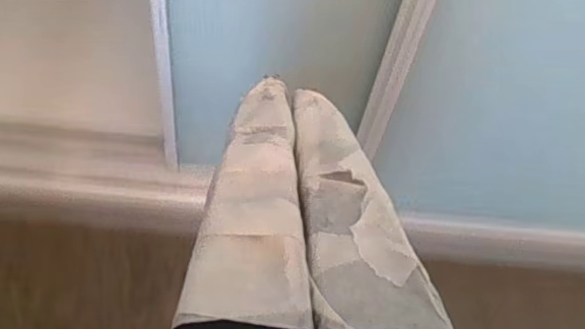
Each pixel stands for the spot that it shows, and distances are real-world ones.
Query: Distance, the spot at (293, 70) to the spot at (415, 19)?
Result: Around 0.160 m.
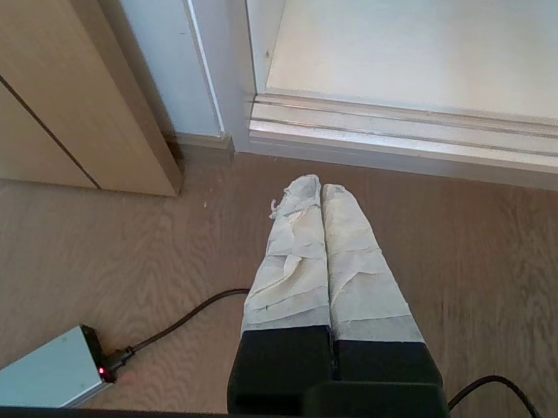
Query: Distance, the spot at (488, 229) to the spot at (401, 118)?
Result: Around 0.265 m.
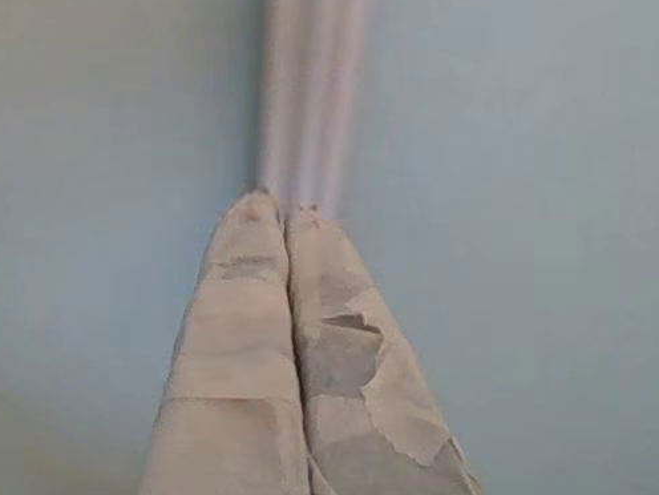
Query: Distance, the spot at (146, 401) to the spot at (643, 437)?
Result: Around 0.394 m.
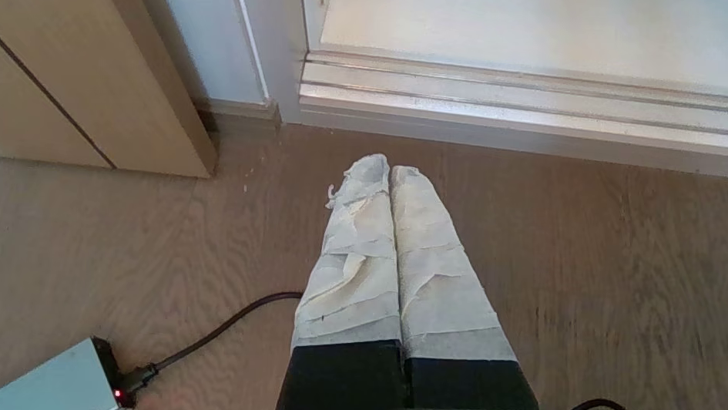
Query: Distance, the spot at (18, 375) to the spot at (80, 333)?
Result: Around 0.091 m.
